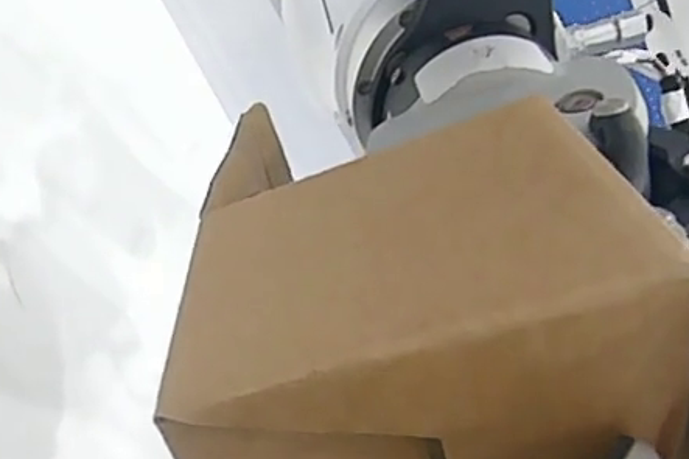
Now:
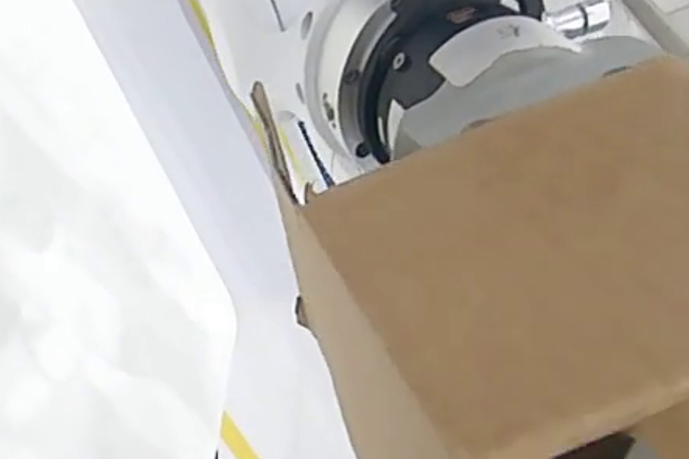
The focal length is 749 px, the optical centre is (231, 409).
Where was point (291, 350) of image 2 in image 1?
hidden
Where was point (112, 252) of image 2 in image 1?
hidden
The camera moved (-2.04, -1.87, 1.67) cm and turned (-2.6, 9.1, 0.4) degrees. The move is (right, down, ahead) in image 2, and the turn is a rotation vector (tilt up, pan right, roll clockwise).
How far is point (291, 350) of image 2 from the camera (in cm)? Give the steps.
Match in image 1: hidden, so can't triangulate
Depth by eye ≈ 273.9 cm
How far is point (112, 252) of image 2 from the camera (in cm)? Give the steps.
Match in image 1: hidden, so can't triangulate
Depth by eye ≈ 52.7 cm
